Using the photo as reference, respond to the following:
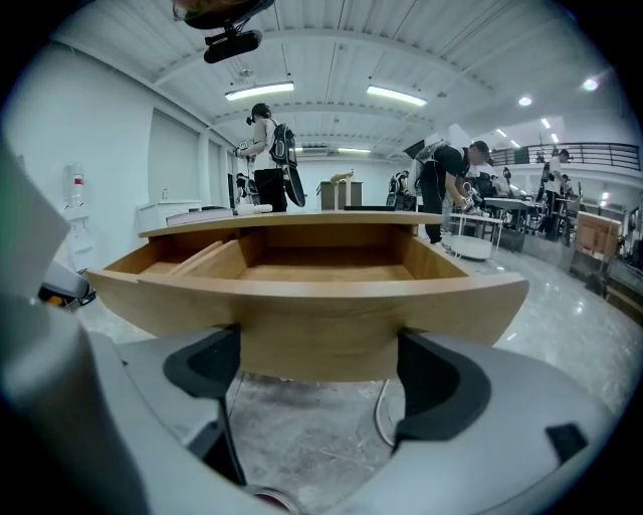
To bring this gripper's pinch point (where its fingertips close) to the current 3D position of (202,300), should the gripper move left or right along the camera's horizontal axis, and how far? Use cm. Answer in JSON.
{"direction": "left", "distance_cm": 7.0}

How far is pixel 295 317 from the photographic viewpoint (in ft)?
0.261

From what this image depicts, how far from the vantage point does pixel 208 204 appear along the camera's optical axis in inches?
118.03

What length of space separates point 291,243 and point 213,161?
4.697 m

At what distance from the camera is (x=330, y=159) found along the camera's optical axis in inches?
204.92

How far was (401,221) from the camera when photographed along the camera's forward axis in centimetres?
22.2

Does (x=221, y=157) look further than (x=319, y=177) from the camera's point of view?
No

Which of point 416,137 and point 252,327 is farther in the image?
point 416,137

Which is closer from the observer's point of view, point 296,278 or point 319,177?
point 296,278

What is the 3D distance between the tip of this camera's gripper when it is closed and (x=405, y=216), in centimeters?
21.3

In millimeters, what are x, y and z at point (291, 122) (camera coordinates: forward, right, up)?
(3264, -764, 3524)

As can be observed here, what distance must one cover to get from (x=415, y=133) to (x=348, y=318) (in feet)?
18.851

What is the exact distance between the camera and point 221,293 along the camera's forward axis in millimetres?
78

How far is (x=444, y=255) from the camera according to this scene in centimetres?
16.4

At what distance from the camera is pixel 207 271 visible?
0.594ft

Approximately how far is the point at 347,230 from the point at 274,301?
1.065 feet

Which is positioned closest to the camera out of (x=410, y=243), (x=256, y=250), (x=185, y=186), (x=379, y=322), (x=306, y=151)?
(x=379, y=322)

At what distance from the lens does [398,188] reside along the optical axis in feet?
12.098

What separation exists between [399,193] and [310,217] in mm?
4456

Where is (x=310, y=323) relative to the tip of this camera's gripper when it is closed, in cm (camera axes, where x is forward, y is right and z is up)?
(-2.6, 0.2, 1.4)

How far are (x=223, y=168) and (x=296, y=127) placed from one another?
94.84 inches

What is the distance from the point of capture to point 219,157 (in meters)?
3.459

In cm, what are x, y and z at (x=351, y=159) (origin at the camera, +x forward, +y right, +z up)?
(523.8, 118.0, 364.8)

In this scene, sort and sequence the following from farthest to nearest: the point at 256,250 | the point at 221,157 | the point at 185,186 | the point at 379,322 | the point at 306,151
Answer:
the point at 306,151 → the point at 221,157 → the point at 185,186 → the point at 256,250 → the point at 379,322

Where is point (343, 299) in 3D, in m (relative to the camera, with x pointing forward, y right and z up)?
(0.075, 0.011, -0.023)

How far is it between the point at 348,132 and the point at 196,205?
458.2 cm

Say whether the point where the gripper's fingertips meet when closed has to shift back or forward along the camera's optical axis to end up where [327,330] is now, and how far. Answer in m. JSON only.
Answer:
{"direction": "back", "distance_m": 0.025}
